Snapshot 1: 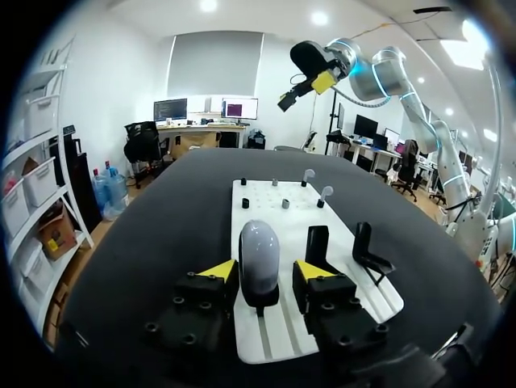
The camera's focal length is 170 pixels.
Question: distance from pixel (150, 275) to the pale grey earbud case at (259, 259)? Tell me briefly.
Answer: Around 0.120m.

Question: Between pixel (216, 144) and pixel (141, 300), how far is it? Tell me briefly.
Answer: Just about 1.755m.

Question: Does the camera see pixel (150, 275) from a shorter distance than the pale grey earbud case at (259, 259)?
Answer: No

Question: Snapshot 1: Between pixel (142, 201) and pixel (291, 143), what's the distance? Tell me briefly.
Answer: roughly 2.914m

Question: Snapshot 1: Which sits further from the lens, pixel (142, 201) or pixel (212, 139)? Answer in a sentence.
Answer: It would be pixel (212, 139).

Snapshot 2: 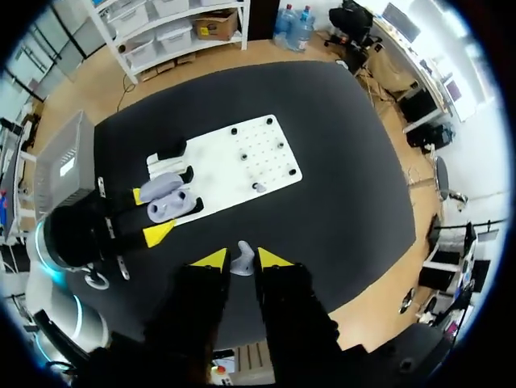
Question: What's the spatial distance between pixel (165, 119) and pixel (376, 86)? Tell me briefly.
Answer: About 2.354m.

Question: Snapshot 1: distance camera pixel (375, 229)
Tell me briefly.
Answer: 0.230m.

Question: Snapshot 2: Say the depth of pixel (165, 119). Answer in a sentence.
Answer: Its depth is about 0.344m.

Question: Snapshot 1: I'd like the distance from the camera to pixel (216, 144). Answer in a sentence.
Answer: It's about 1.678m away.

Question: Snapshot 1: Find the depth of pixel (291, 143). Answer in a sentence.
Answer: Its depth is about 2.905m.

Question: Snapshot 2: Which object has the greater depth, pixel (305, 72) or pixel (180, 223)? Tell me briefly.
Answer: Pixel (305, 72), I'd say.

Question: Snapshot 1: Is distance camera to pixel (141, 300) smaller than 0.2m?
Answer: Yes

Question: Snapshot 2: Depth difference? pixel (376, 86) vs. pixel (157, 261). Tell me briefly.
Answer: Looks like 1.080m.

